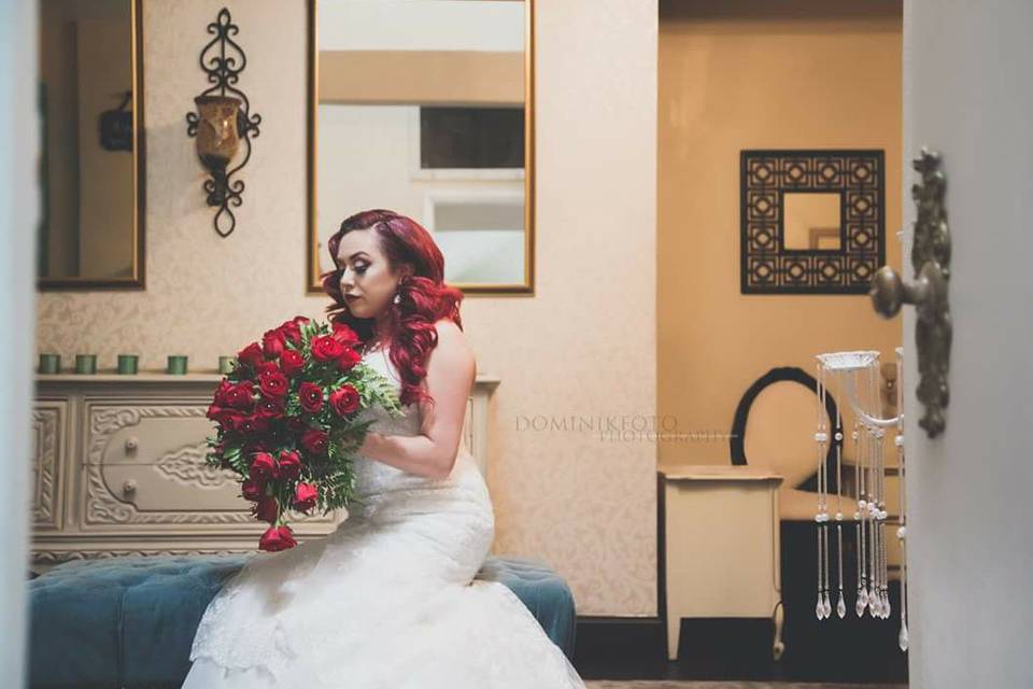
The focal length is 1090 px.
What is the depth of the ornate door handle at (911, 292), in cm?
94.7
